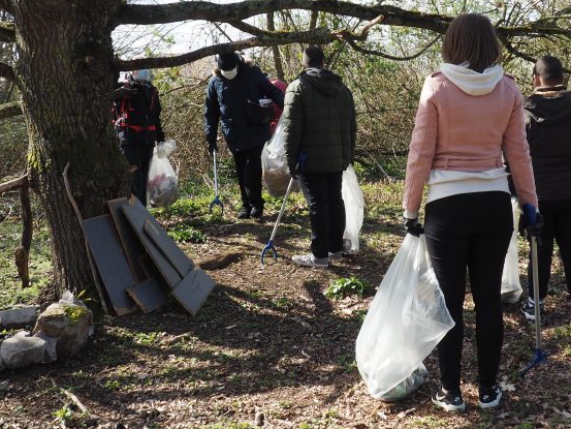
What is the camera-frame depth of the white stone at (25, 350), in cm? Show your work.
Edge pixels: (0, 351), (47, 351)
Actual span parallel to the image plane ≈ 30.6 cm
Span in pixels = 47 − 0 = 47 px
Focal length ≈ 640 px
Depth = focal length × actual span / span in pixels = 640 × 30.6 / 47 = 416.7 cm
